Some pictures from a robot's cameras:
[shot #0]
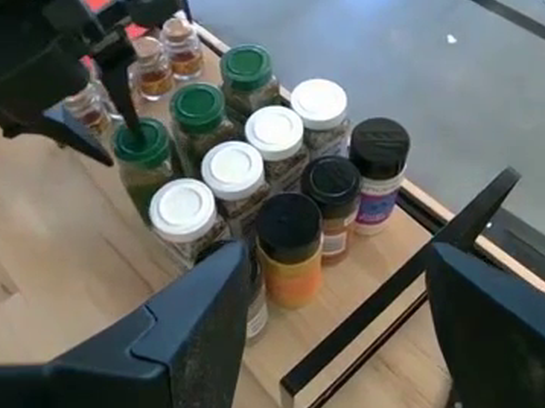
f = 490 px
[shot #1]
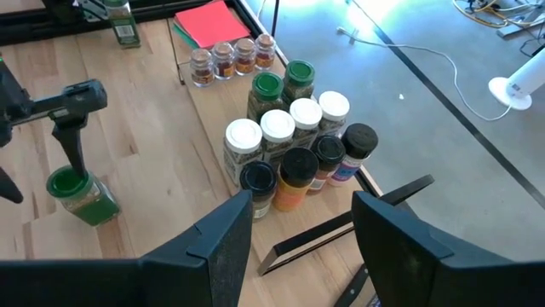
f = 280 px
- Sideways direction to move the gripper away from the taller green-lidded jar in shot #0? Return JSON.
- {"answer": "right"}
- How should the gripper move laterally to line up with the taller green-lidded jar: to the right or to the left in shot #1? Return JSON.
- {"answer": "left"}
